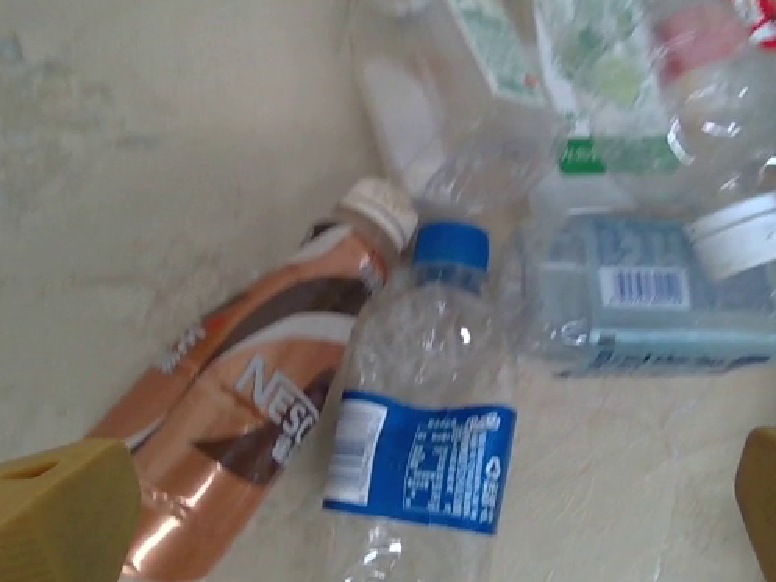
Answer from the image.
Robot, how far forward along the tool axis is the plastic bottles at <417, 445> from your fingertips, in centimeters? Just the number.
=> 8.4
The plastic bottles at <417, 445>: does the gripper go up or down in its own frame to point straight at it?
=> down
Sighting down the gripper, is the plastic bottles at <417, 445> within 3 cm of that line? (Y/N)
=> N
